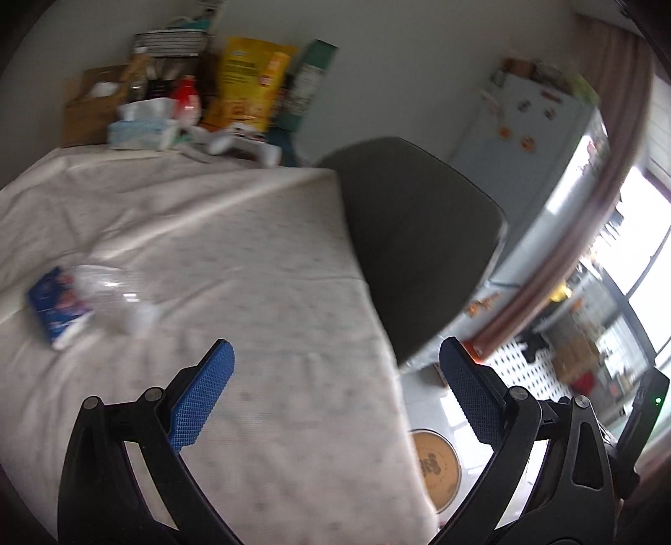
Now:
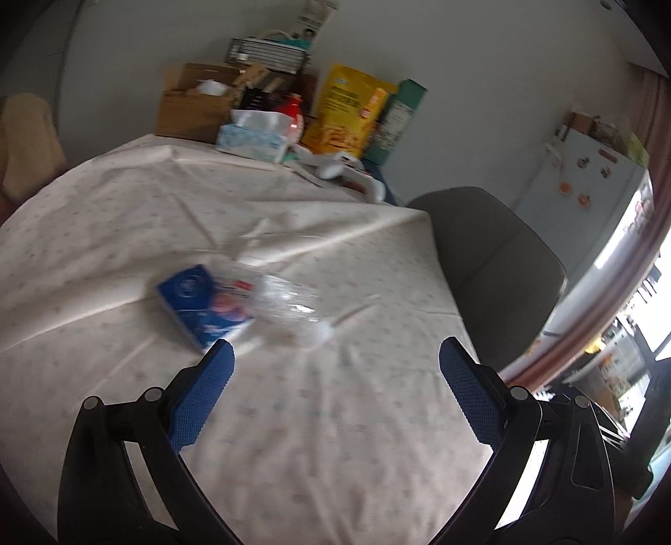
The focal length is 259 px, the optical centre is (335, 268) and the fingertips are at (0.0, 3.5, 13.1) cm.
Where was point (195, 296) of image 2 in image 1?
[49, 297]
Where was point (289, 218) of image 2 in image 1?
[153, 201]
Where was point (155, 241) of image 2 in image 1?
[37, 252]
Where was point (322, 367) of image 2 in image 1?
[155, 356]
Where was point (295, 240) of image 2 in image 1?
[152, 223]
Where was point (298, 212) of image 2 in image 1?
[164, 193]
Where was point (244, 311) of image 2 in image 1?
[83, 305]
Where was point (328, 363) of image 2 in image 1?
[162, 351]
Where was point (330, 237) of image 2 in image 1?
[193, 213]
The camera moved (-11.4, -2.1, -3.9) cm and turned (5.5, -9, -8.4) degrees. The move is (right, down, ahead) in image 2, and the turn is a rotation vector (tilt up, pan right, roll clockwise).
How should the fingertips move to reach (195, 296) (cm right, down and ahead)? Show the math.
In image 1: (49, 297)
Lens distortion: too large to triangulate
Depth by eye ≈ 18.7 cm
Right of the camera ≈ -11.3 cm
Down from the camera ≈ 2.3 cm
Offset = (right, down, depth) − fingertips = (-11.3, 2.3, 18.7) − (0.0, 3.5, 13.1) = (-11.3, -1.2, 5.6) cm
Between the fingers? no
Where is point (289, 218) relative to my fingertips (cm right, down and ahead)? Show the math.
In image 1: (153, 201)
Lens distortion: too large to triangulate
Depth by eye ≈ 35.0 cm
Right of the camera ≈ -6.3 cm
Down from the camera ≈ -7.0 cm
Offset = (right, down, depth) − fingertips = (-6.3, -7.0, 35.0) − (0.0, 3.5, 13.1) = (-6.3, -10.5, 21.9) cm
Between the fingers? no
